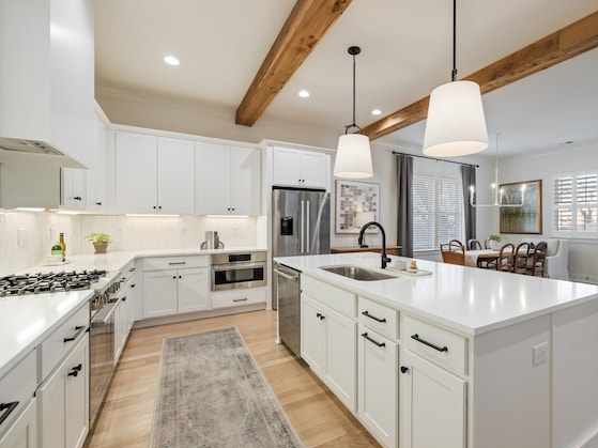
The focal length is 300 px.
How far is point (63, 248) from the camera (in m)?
2.930
